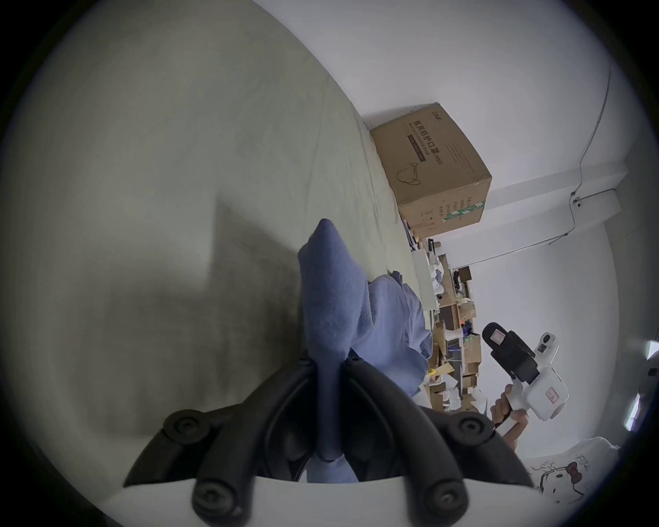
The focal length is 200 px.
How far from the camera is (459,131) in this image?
2.325ft

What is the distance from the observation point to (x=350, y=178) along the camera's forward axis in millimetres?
314

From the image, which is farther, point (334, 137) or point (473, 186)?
point (473, 186)

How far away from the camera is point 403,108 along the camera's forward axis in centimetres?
84.7

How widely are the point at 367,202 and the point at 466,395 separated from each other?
3.39 meters

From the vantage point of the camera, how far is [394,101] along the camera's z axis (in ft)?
2.65

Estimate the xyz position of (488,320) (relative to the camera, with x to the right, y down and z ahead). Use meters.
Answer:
(2.323, 0.826, 2.171)

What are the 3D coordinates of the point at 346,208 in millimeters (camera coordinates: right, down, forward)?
(23, -77, 260)

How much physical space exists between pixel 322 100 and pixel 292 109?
0.659 feet

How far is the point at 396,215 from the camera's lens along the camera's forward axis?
705 mm

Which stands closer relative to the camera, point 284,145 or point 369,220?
point 284,145

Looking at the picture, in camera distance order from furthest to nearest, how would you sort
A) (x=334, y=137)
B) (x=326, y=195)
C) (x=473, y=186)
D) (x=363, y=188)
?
1. (x=473, y=186)
2. (x=363, y=188)
3. (x=334, y=137)
4. (x=326, y=195)

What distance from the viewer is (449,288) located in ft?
5.44

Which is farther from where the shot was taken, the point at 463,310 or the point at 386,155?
the point at 463,310

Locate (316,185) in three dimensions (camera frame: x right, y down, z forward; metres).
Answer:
(-0.015, -0.086, 0.203)

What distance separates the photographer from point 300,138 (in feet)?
0.64

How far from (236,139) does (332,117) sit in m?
0.33

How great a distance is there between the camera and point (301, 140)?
0.20 m

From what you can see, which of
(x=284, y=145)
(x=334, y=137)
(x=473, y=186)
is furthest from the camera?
(x=473, y=186)

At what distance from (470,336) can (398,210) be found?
2369 mm

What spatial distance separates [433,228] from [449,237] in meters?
1.95

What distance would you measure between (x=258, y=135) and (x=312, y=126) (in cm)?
13.8

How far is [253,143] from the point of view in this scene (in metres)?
0.13
